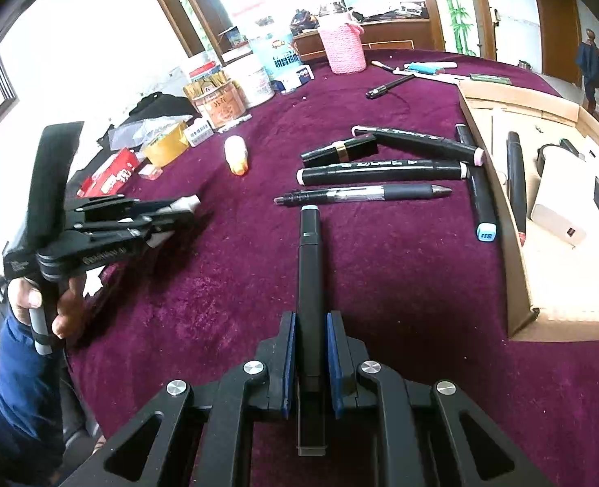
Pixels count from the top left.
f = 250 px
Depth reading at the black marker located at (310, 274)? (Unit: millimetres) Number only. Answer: 136
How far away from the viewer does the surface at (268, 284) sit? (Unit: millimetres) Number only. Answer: 173
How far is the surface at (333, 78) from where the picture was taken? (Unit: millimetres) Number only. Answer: 445
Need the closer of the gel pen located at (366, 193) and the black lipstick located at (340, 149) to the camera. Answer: gel pen
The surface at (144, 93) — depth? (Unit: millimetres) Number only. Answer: 1232
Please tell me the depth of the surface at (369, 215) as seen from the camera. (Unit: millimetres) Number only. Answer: 182
